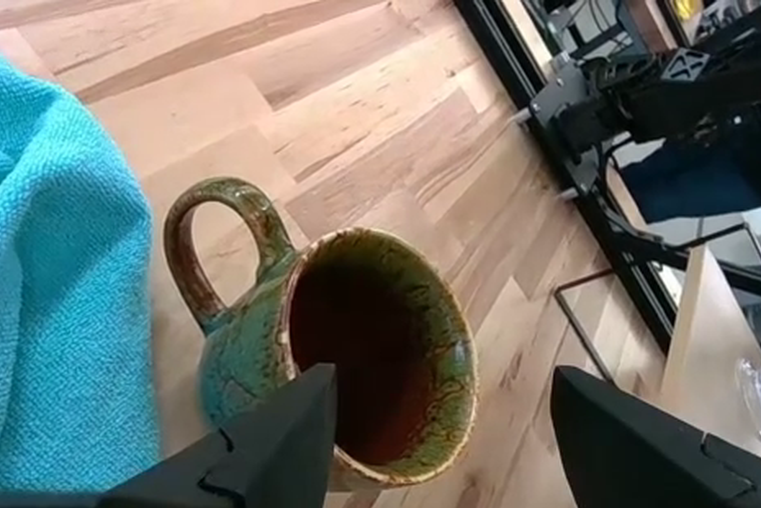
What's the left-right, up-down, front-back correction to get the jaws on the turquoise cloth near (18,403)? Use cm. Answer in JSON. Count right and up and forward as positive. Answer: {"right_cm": -15.6, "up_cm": -4.9, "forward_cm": 7.5}
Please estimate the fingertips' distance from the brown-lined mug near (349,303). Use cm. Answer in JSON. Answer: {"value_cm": 15.4}
